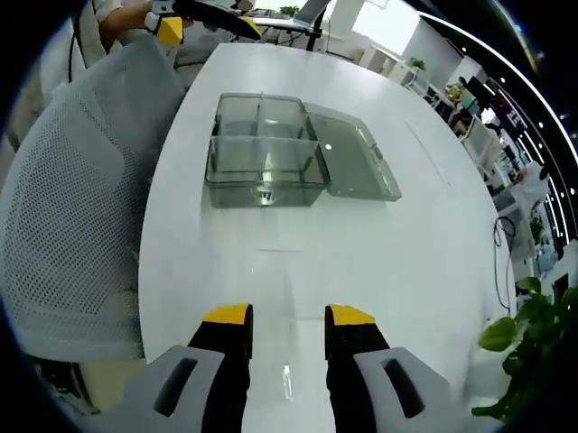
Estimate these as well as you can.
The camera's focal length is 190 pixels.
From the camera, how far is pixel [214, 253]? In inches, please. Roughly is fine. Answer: 7 in.
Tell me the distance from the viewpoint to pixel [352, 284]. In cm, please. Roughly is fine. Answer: 19 cm.
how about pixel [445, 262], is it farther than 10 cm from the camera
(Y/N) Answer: Y.
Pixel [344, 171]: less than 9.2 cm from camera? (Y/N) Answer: N.
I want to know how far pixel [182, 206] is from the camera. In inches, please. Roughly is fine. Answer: 7 in.
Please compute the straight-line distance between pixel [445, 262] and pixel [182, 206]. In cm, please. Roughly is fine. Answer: 40 cm.
